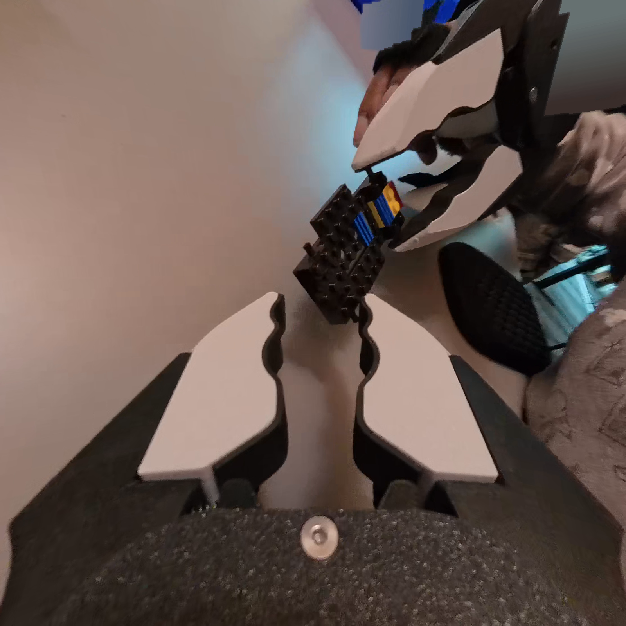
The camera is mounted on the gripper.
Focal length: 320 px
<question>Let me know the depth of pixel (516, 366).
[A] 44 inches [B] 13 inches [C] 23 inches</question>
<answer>B</answer>
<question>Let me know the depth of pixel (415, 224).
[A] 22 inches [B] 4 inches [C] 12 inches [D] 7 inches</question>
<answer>D</answer>
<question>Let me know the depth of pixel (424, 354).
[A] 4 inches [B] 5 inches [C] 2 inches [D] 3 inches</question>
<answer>A</answer>
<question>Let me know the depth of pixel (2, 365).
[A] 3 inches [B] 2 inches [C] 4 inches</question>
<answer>C</answer>
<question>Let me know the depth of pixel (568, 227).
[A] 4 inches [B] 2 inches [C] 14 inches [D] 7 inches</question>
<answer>C</answer>
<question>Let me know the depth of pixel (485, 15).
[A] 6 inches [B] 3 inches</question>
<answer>A</answer>
